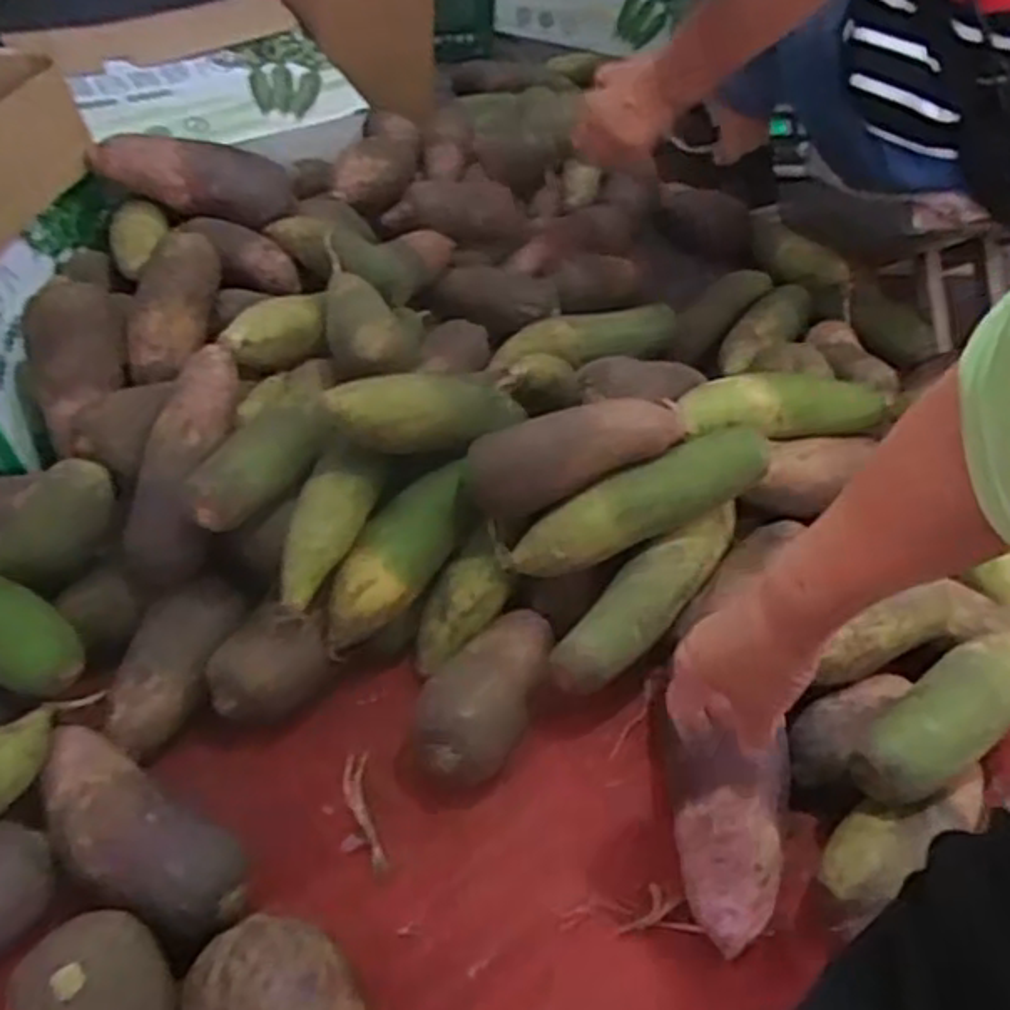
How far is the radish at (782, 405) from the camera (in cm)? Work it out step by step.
Edges: (675, 405), (890, 405)
Real span ~ 17.1 cm
Span in pixels = 890 - 675 = 215 px
Focal length ~ 970 px
Distance = focal length * real span / span in pixels = 970 * 17.1 / 215 = 77.1 cm
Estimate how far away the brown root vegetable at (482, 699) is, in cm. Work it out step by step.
Edges: (526, 609), (439, 783)
Real span ~ 14.0 cm
Span in pixels = sqrt((526 - 439)**2 + (783 - 609)**2) = 195 px
Distance = focal length * real span / span in pixels = 970 * 14.0 / 195 = 69.6 cm
